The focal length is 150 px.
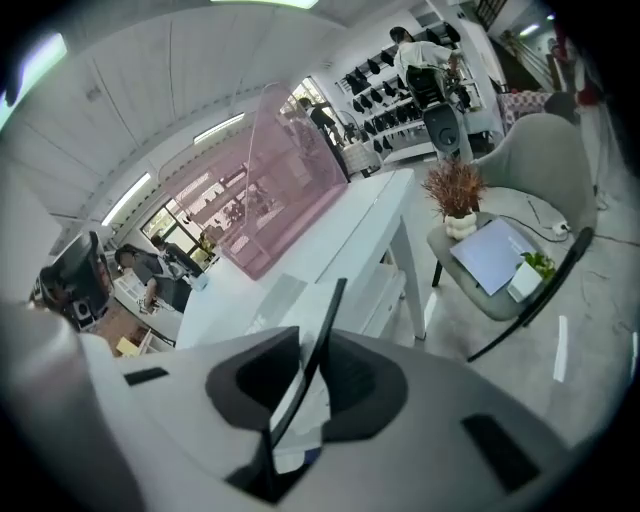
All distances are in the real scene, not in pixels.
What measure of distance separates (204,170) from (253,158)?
10.4cm

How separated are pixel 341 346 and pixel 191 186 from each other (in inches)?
14.15

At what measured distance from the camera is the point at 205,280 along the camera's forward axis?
1.620 ft

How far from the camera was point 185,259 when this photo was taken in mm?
1958

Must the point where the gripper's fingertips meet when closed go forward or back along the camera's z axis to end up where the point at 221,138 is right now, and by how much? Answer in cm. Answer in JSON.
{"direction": "forward", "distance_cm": 14.6}

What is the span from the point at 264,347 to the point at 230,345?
0.03 meters

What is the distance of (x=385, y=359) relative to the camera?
0.276ft

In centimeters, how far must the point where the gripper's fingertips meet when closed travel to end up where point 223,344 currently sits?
6.0

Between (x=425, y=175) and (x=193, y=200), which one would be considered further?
(x=425, y=175)

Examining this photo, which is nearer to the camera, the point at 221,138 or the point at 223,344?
the point at 223,344

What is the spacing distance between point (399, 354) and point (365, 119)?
310.1cm

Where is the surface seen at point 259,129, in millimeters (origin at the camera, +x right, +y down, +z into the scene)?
(-123, -287, 271)

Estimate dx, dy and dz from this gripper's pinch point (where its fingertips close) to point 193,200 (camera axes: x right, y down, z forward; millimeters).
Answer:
(-231, -163, 136)

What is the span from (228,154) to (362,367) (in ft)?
1.32

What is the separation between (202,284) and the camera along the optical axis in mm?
482

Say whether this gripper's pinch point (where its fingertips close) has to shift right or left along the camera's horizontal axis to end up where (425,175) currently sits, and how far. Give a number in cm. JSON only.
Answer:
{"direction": "right", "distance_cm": 157.1}

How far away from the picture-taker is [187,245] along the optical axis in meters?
3.54

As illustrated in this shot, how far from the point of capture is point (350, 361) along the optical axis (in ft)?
0.29

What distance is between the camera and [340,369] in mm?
93

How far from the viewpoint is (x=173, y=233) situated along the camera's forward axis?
3.27 metres

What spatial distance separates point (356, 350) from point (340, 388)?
1.53 inches

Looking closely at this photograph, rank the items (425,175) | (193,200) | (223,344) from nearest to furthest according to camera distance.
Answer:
(223,344) < (193,200) < (425,175)

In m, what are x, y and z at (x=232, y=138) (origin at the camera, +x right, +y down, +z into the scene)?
(-0.180, -0.261, 0.260)

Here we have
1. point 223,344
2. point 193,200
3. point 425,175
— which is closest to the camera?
point 223,344

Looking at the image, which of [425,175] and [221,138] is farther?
[425,175]

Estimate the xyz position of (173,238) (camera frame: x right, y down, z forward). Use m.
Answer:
(-3.895, -0.492, 3.279)

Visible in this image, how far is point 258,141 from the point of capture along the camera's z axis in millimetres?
272
